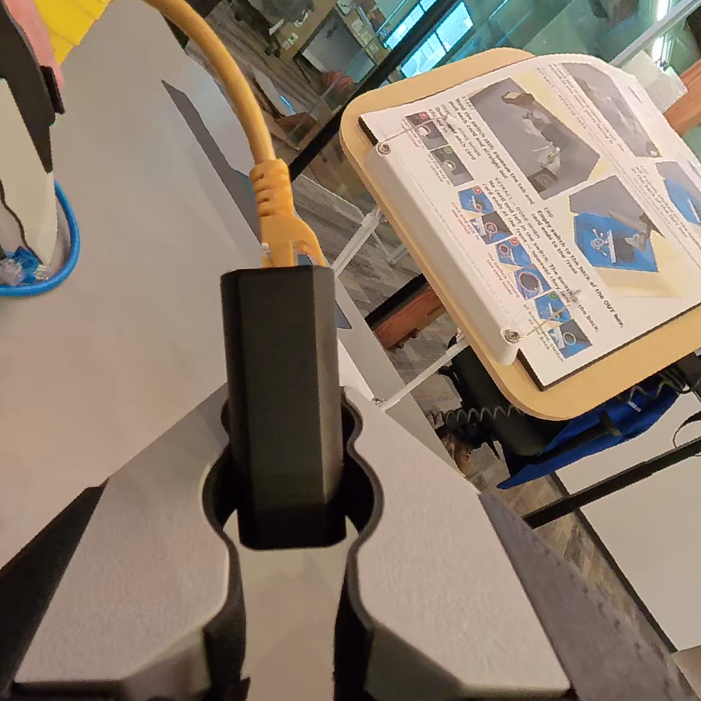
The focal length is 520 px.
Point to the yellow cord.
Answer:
[276,202]

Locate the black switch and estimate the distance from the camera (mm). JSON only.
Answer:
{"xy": [279, 389], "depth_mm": 91}

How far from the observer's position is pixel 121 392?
306mm

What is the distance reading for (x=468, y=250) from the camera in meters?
0.459

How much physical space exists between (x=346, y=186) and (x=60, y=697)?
4595 millimetres

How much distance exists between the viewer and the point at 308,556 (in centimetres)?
34.6

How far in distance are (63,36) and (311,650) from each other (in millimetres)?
487

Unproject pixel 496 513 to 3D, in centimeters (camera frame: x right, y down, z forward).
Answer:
(2.5, 2.9, 8.9)

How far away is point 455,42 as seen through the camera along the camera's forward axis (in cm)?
560.4

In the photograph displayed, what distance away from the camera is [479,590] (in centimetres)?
7.3

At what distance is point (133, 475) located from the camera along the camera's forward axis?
0.296 feet

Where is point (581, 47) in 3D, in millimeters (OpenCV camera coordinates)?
(1797, -2319, 4922)

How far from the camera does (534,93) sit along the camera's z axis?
0.562 metres

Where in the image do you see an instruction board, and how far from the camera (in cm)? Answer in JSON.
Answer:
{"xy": [543, 236], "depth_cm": 49.2}

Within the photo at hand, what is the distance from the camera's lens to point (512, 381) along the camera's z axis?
1.396ft
